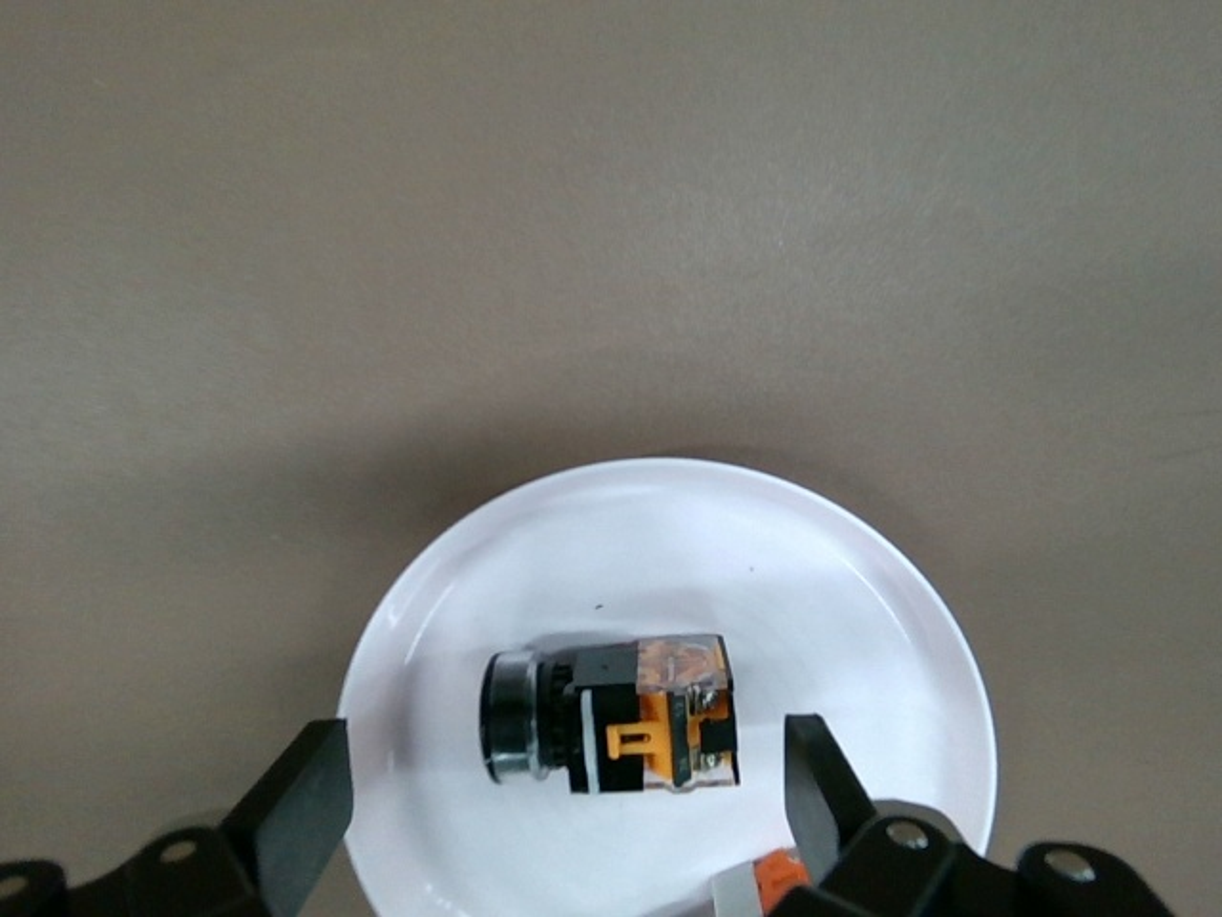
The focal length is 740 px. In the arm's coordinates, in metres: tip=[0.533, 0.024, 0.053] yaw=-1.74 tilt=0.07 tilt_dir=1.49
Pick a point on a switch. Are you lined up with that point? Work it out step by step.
Switch: at (611, 711)
Spot straight below the gripper: (580, 675)
Error right in the image ≈ 0.008 m
Error up in the image ≈ -0.008 m
Image right, in the arm's axes = (cos(yaw), sin(yaw)) = (cos(-1.74), sin(-1.74)) = (-0.168, -0.986)
Image up, in the arm's axes = (-sin(yaw), cos(yaw)) = (0.986, -0.168)
Move = error right × image right + error up × image up = 0.008 × (-0.168, -0.986) + (-0.008) × (0.986, -0.168) = (-0.009, -0.007) m
New position = tip + move = (0.533, 0.024) + (-0.009, -0.007) = (0.524, 0.017) m
Length of the move = √((-0.009)² + (-0.007)²) = 0.011 m
Lined up (within 0.02 m)? 0.011 < 0.02, so yes
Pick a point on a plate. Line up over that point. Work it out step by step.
Plate: at (762, 575)
Spot straight below the gripper: (580, 675)
Error right in the image ≈ 0.050 m
Error up in the image ≈ 0.021 m
Image right, in the arm's axes = (cos(yaw), sin(yaw)) = (cos(-1.74), sin(-1.74)) = (-0.168, -0.986)
Image up, in the arm's axes = (-sin(yaw), cos(yaw)) = (0.986, -0.168)
Move = error right × image right + error up × image up = 0.050 × (-0.168, -0.986) + 0.021 × (0.986, -0.168) = (0.012, -0.053) m
New position = tip + move = (0.533, 0.024) + (0.012, -0.053) = (0.545, -0.029) m
Length of the move = √(0.012² + (-0.053)²) = 0.054 m
Lined up already (within 0.02 m)? 0.054 ≥ 0.02, so no
